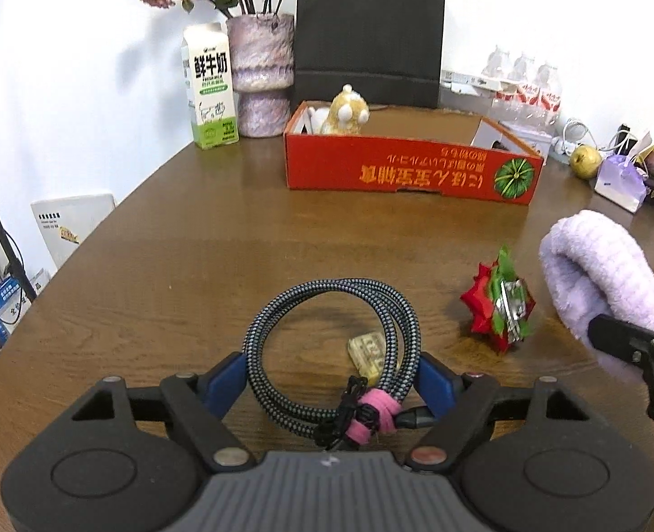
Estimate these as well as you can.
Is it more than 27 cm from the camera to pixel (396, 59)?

yes

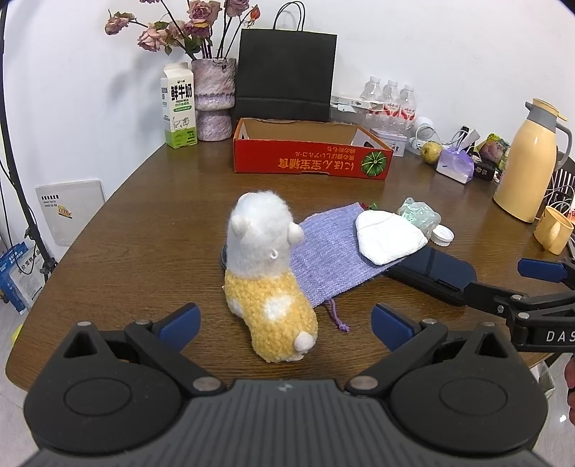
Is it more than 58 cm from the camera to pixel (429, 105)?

yes

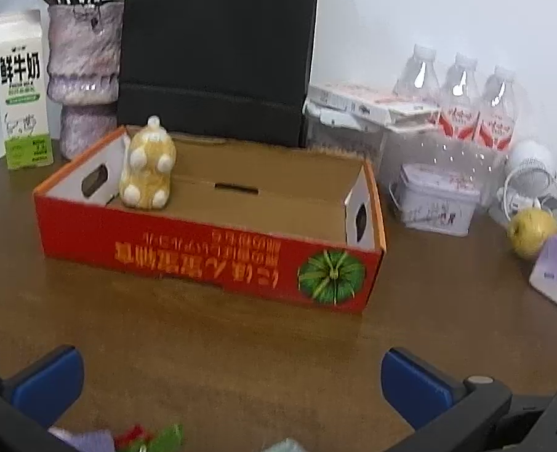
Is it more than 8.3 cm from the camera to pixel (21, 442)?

no

